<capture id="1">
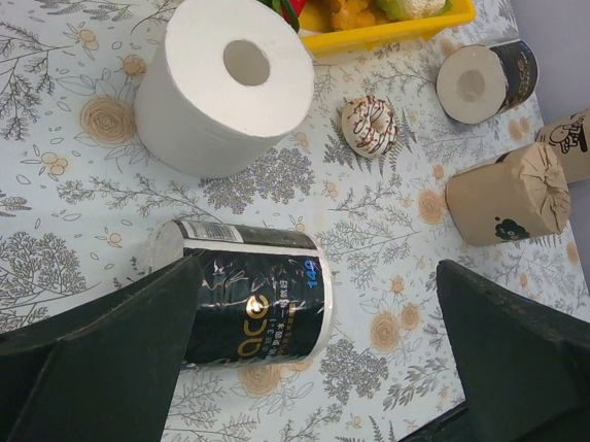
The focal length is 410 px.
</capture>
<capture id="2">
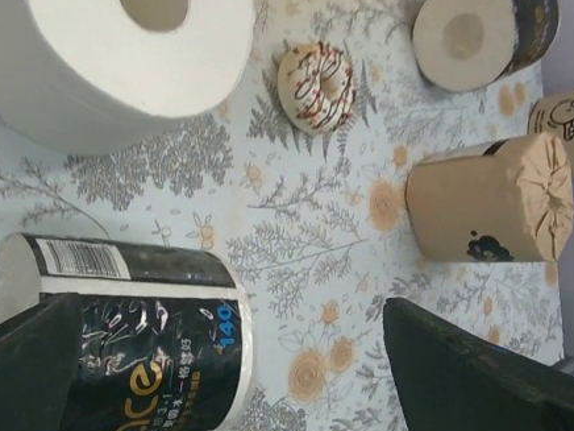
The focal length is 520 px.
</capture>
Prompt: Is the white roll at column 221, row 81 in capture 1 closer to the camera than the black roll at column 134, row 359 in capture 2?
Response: No

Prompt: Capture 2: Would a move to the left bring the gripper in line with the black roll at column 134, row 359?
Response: Yes

